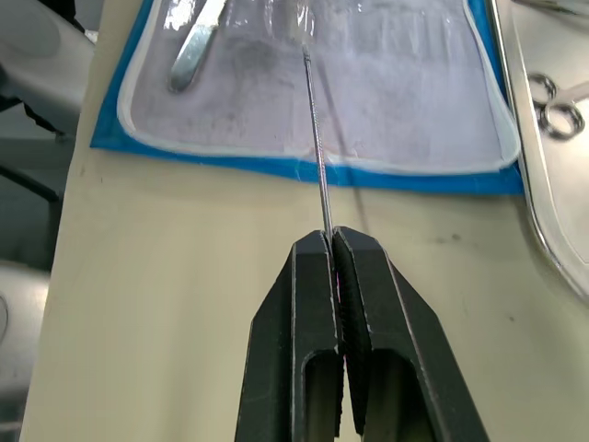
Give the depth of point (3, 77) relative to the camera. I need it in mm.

284 mm

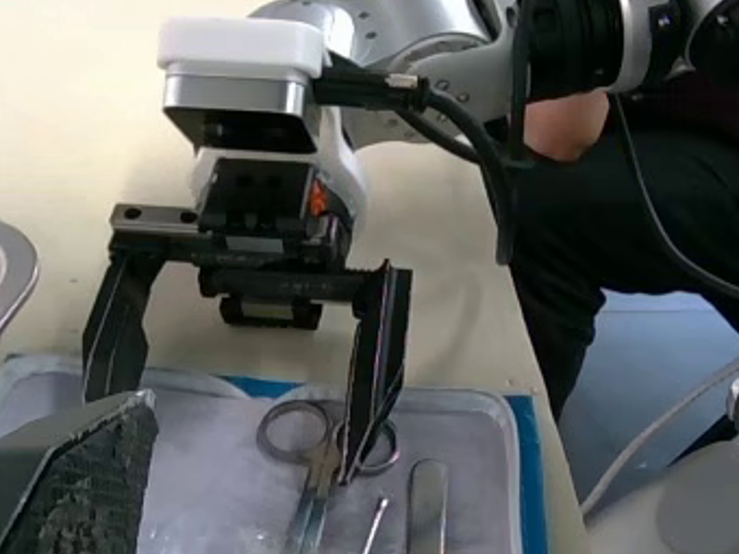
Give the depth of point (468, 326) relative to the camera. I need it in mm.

325 mm

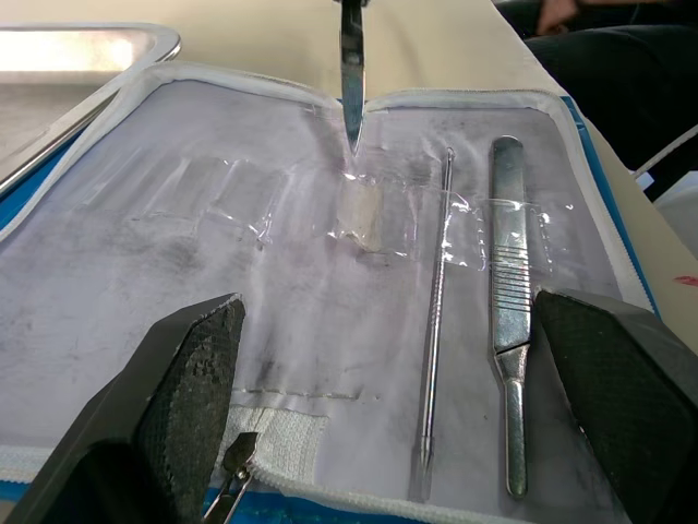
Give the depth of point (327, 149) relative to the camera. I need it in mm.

151 mm

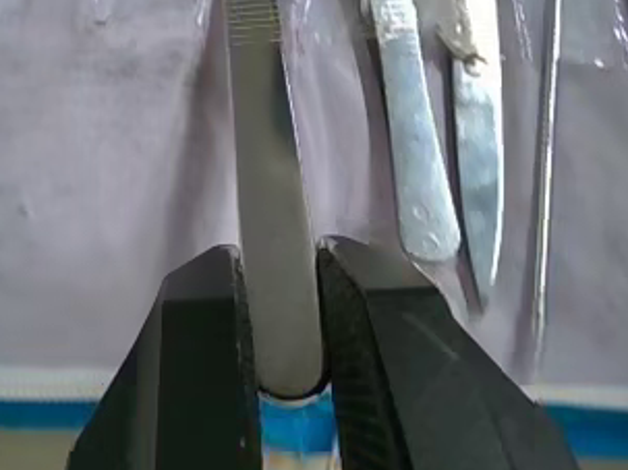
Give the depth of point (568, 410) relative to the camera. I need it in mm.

131 mm

